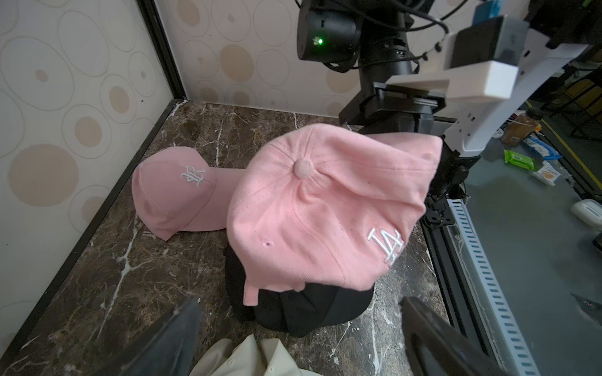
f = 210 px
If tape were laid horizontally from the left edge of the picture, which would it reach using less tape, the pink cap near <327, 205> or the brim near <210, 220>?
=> the brim
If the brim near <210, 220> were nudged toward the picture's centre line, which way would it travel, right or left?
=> right
